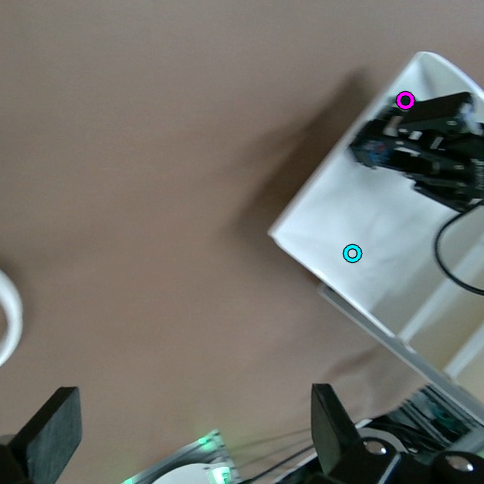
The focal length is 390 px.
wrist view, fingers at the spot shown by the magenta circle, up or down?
Up.
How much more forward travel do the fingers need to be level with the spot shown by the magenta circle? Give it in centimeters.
~26.0 cm.
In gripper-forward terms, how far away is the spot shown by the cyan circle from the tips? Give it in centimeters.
~32.7 cm.
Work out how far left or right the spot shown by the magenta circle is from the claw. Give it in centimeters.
20.1 cm to the right.
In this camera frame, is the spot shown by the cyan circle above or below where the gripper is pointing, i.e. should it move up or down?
Up.
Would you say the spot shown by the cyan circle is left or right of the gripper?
Right.
